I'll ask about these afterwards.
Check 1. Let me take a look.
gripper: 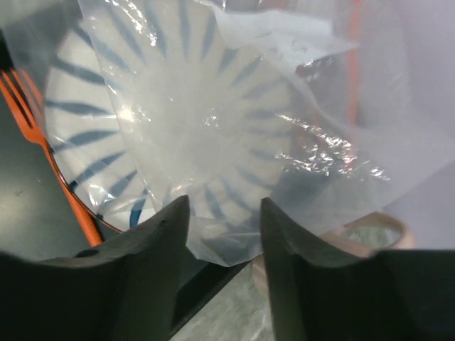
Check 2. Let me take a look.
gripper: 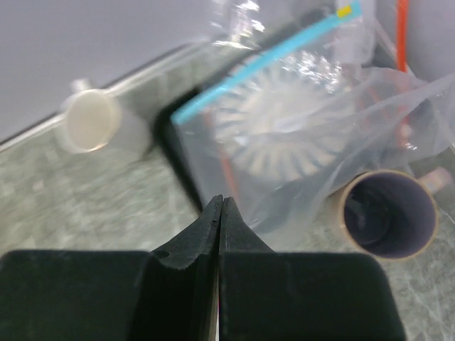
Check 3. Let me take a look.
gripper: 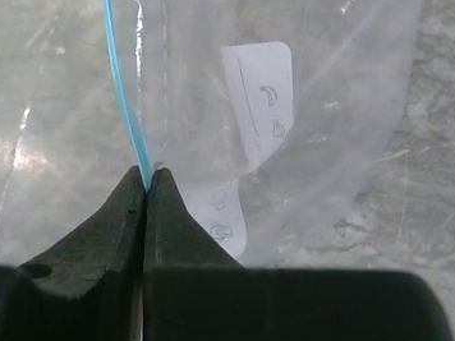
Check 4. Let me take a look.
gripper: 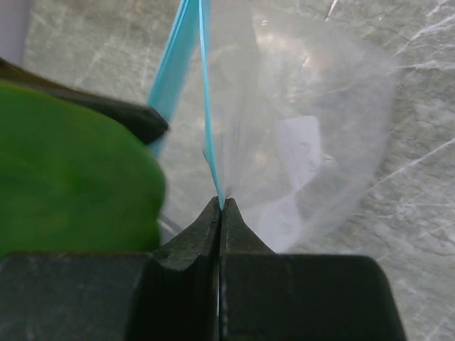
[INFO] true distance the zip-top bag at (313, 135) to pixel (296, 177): 0.056 meters
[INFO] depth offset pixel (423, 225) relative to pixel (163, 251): 0.229 meters
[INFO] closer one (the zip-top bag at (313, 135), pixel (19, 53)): The zip-top bag at (313, 135)
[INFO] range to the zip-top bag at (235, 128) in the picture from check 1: 0.251 meters
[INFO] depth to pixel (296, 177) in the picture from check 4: 0.347 meters
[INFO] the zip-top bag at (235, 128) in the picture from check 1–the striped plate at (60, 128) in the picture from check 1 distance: 0.135 meters
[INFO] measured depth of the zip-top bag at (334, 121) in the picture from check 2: 0.389 meters
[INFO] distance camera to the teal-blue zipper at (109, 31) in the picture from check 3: 0.314 meters
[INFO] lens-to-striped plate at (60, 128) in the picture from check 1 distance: 0.188 meters
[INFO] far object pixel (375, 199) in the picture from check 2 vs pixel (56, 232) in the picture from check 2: Pixel (56, 232) in the picture from check 2
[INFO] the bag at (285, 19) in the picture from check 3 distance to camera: 0.331 meters
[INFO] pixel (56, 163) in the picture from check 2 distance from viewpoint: 0.479 meters
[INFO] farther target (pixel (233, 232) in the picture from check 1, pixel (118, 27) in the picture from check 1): Pixel (233, 232) in the picture from check 1
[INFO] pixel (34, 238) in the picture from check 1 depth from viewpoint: 0.196 meters
